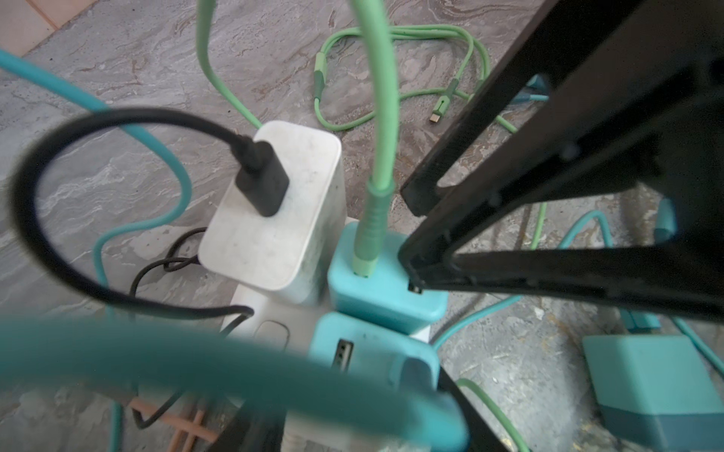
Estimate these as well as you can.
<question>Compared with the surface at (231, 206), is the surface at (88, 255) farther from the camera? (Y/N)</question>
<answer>Y</answer>
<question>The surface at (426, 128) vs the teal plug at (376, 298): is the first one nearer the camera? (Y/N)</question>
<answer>N</answer>
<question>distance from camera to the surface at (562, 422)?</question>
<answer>approx. 136 mm</answer>
